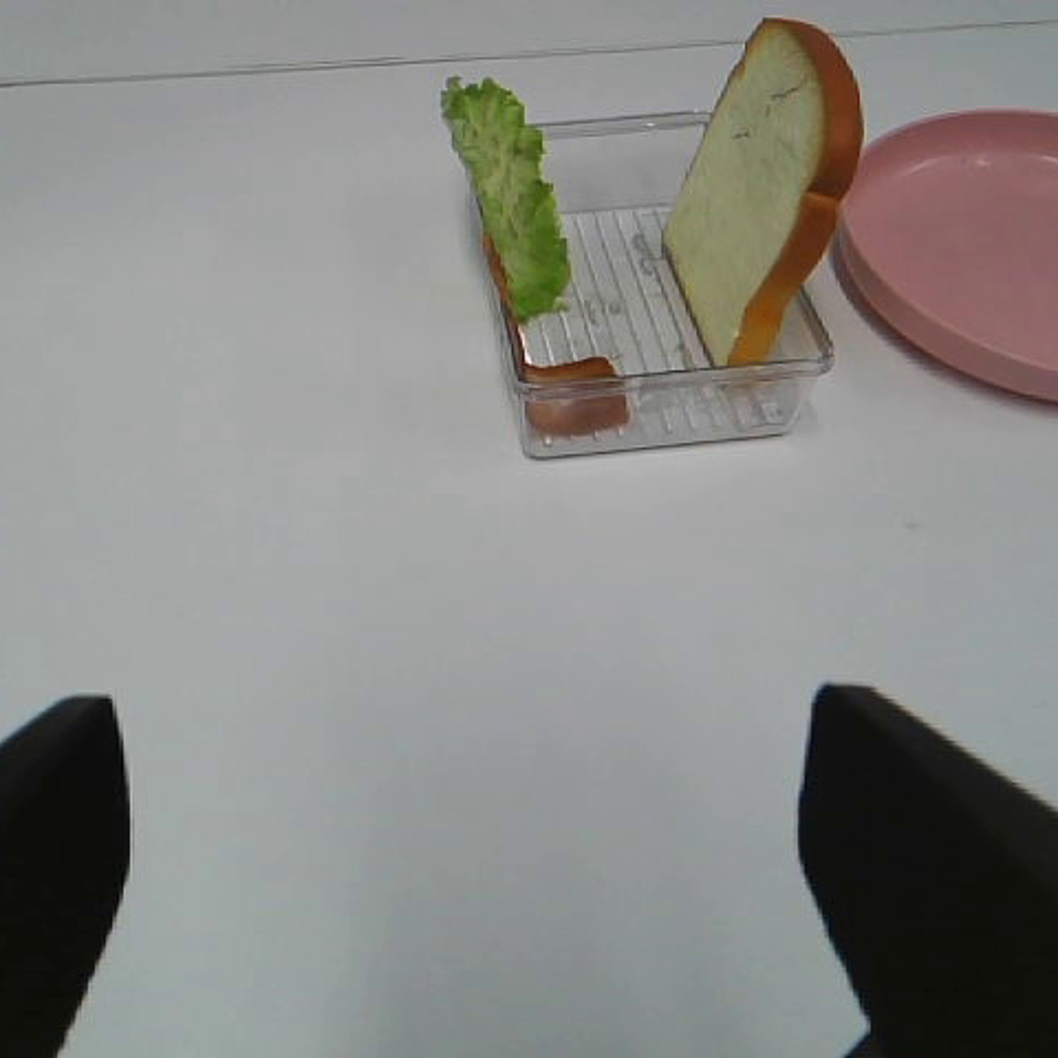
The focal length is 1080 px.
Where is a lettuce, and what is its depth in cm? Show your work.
Position in the image: (497, 144)
Edge pixels: (478, 85), (556, 308)
Span in pixels = √((556 - 478)² + (308 - 85)²) = 236 px
Physical span ≈ 11.0 cm
Distance = focal length · physical span / span in pixels = 1080 · 11.0 / 236 = 50.3 cm
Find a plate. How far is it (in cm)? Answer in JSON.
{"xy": [1001, 232], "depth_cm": 56.8}
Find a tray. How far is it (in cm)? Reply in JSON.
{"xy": [613, 170], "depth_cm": 57.5}
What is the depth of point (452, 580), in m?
0.432
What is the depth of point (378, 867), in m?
0.358
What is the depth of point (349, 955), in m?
0.340
